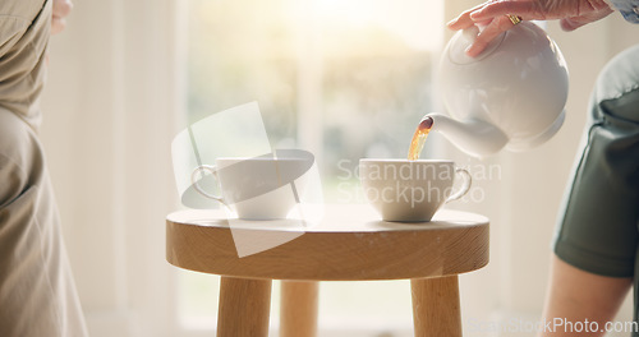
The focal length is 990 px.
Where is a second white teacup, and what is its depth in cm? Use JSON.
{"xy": [410, 187], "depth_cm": 100.6}
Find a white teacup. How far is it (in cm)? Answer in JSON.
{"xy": [256, 184], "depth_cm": 102.0}
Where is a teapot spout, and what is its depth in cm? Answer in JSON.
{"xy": [470, 134], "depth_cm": 105.9}
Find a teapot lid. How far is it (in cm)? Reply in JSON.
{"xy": [465, 42], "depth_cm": 108.4}
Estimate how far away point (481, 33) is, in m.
1.07
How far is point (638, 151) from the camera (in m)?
1.18
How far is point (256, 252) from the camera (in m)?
0.95
